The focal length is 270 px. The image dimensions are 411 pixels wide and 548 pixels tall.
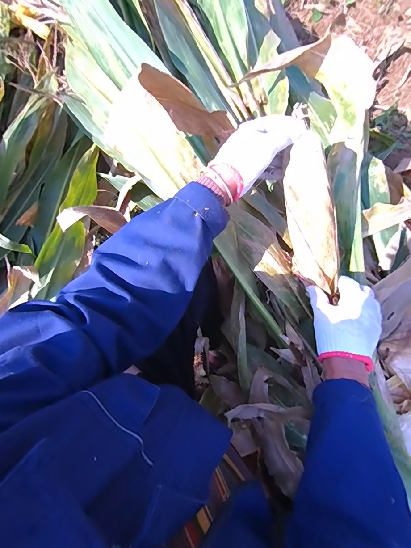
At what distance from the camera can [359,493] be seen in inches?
10.95

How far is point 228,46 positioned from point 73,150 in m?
0.54

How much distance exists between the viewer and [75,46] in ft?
2.37

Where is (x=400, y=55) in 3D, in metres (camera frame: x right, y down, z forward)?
(0.784, -0.877, 1.091)

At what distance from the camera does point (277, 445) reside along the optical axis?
483 millimetres

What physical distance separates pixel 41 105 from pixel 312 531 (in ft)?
3.69

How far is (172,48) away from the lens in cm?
53.9

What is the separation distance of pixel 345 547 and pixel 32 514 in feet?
0.91

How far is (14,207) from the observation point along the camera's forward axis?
0.78 meters

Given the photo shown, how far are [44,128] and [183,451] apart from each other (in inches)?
38.47

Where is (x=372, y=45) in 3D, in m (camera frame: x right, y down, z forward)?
(0.682, -0.930, 1.108)

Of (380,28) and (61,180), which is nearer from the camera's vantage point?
(61,180)

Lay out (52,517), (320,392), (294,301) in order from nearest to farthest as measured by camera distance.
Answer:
(52,517), (320,392), (294,301)

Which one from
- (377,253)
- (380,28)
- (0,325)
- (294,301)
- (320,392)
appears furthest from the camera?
(380,28)

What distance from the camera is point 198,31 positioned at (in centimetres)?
56.9

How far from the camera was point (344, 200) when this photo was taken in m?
0.48

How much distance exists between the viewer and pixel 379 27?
115.0 cm

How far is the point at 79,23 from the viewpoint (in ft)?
1.73

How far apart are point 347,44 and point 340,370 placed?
23.17 inches

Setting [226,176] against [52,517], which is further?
[226,176]

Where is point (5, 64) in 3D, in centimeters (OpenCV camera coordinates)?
(-75.7, -79.3, 102.7)

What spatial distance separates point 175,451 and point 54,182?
835 millimetres
